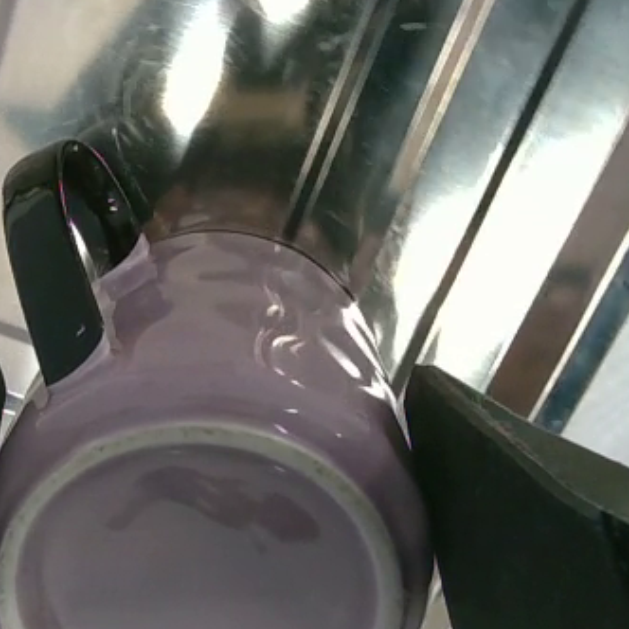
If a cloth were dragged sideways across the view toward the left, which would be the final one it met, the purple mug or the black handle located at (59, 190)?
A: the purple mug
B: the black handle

B: the black handle

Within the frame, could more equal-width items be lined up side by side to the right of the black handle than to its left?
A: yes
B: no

A: yes

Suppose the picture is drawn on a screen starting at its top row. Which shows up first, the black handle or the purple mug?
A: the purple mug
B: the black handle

B: the black handle

